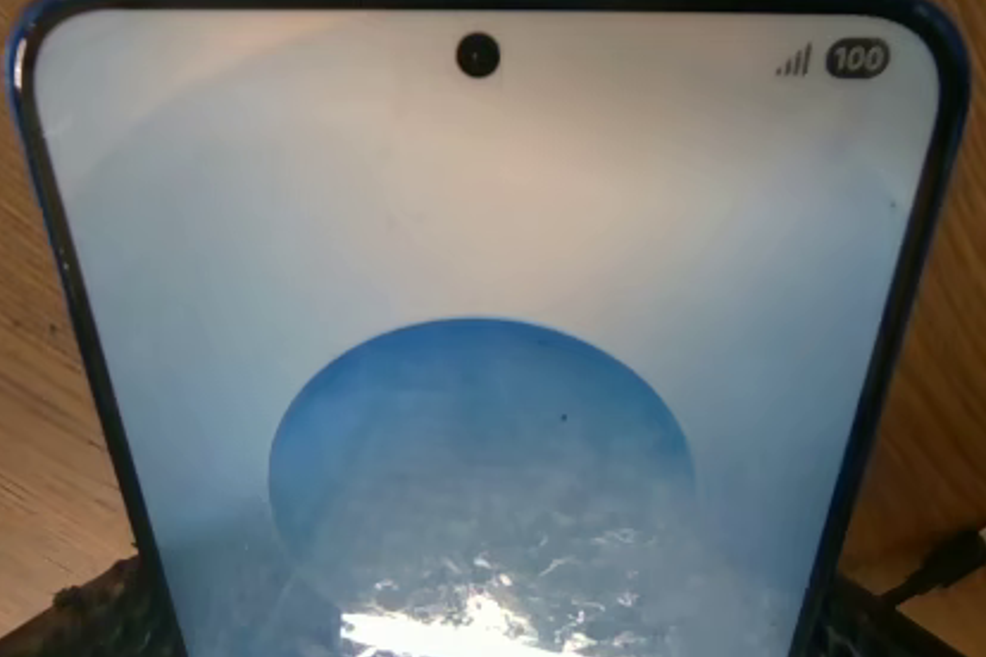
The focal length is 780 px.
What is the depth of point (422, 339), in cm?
7.1
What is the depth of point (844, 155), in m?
0.061
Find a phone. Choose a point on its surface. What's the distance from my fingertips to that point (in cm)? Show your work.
Where the fingertips would meet: at (494, 606), depth ≈ 9.5 cm
Phone: at (491, 227), depth ≈ 6.5 cm
Ahead = object depth - fingertip depth = 6.5 - 9.5 = -3.0 cm
Right of the fingertips ≈ 0.0 cm
Down from the fingertips ≈ -4.3 cm
Straight-line distance = √(ahead² + right² + down²) = √((-3.0)² + 0.0² + (-4.3)²) = 5.2 cm
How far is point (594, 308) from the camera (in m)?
0.069
